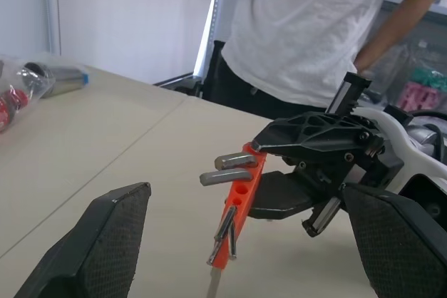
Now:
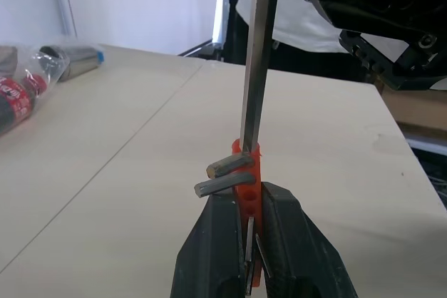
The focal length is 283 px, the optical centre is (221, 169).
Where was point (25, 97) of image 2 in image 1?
[4, 111]
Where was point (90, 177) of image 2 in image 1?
[64, 201]
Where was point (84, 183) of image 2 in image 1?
[57, 207]
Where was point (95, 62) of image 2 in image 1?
[80, 83]
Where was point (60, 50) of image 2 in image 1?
[47, 68]
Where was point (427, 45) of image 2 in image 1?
moved
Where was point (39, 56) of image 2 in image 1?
[25, 73]
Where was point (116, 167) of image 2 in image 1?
[92, 194]
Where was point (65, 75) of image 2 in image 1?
[48, 93]
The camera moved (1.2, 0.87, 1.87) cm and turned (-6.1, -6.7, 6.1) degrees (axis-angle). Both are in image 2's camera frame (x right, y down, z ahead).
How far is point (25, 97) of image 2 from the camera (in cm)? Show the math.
Match in image 1: (4, 111)
Lens distortion: too large to triangulate
Estimated depth: about 38.1 cm
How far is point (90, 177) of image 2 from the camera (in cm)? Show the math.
Match in image 1: (64, 201)
Lens distortion: small
With the camera's turn undone = (64, 201) rotated by (6.1, 6.7, -6.1) degrees = (108, 184)
Disparity in x = 108 - 90 = 18 px
Pixels from centre = 108 - 221 = -113 px
Depth = (focal length * move right - pixels from centre * move ahead) / disparity = (283 * 1.2 - (-113) * 1.87) / 18 = (339.6 - (-211.31)) / 18 = 550.91 / 18 = 30.6 cm
